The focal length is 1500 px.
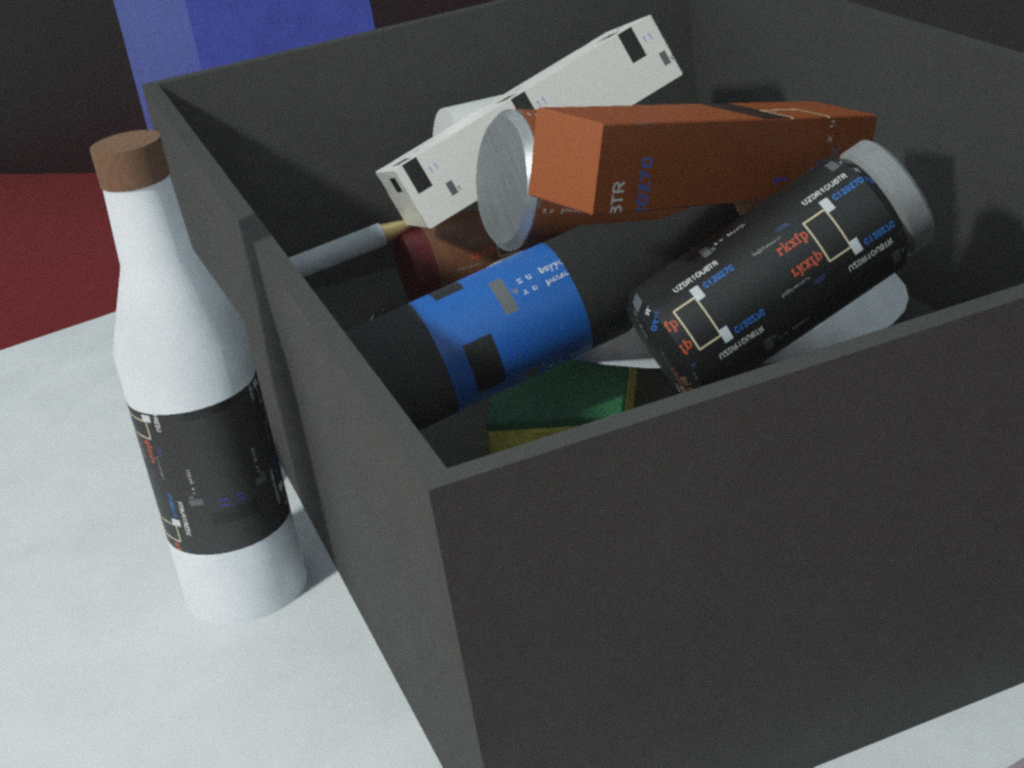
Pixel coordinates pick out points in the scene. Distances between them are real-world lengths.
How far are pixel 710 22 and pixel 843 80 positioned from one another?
0.172m

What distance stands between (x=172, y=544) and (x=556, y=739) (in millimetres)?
260

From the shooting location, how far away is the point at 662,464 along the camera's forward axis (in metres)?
0.493

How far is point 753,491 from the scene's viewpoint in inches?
20.13

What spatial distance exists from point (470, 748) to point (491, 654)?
50mm

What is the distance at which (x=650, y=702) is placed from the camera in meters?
0.531

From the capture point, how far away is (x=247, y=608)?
71.2cm

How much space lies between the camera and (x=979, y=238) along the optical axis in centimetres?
83.2

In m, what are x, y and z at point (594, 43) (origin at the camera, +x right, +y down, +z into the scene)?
(0.051, -0.209, 0.924)

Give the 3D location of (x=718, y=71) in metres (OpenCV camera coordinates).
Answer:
(0.147, -0.223, 1.072)

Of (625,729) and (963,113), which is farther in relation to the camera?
(963,113)

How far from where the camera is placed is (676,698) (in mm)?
535

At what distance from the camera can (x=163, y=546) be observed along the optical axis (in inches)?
31.05

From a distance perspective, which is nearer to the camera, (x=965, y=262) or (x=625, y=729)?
(x=625, y=729)

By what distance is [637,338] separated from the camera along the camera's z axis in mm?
837

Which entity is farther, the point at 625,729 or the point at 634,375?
the point at 634,375

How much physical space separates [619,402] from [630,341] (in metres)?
0.056
